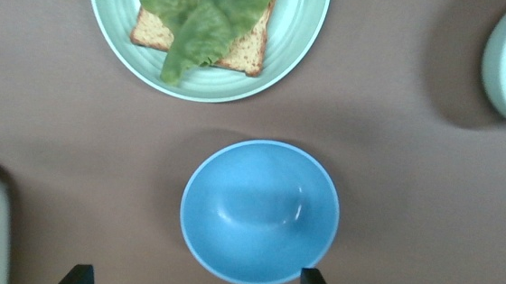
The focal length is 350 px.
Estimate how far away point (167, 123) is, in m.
0.339
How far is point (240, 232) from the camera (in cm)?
35.1
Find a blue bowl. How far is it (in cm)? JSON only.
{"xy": [259, 205], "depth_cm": 35.1}
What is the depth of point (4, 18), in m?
0.320
